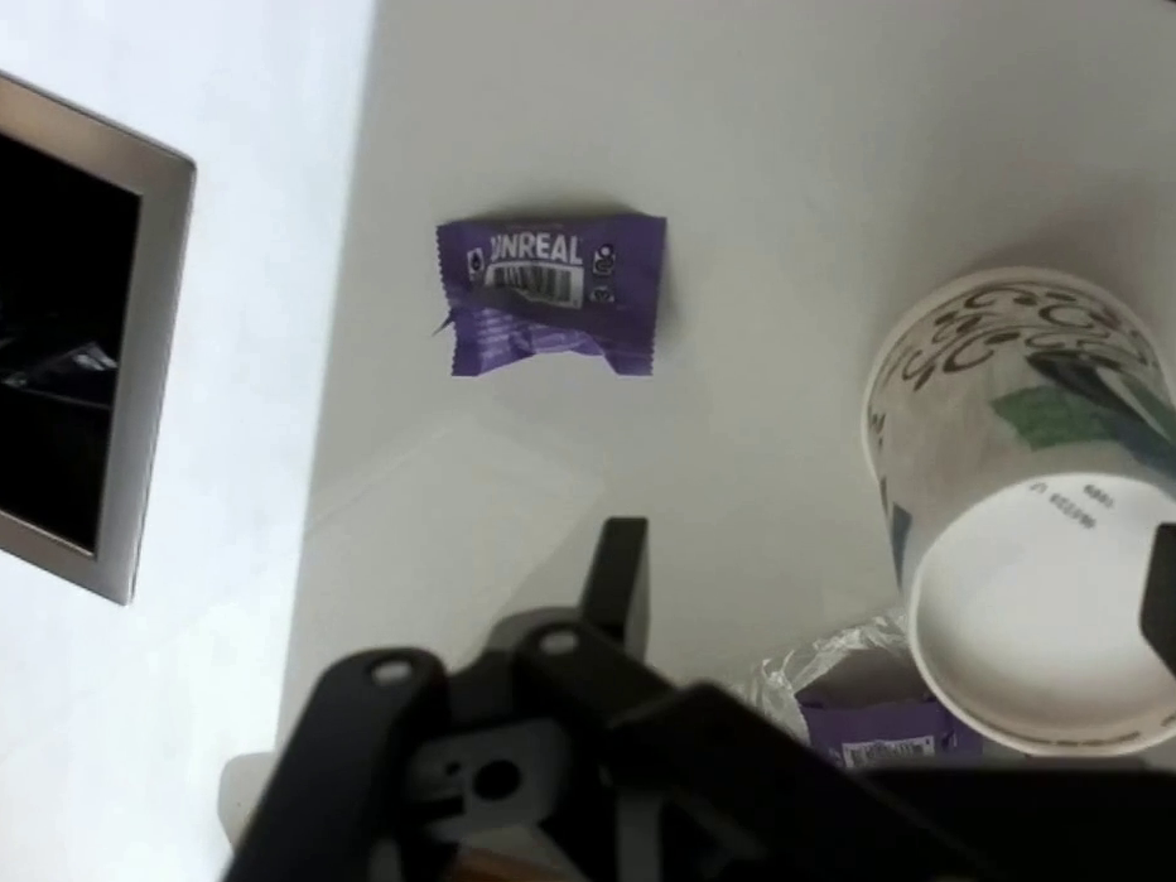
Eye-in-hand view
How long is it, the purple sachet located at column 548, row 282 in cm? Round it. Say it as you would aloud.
seven centimetres
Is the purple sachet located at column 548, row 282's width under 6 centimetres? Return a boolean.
true
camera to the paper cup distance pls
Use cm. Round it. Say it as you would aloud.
seventeen centimetres
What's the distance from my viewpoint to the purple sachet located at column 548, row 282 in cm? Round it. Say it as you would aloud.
twenty-eight centimetres
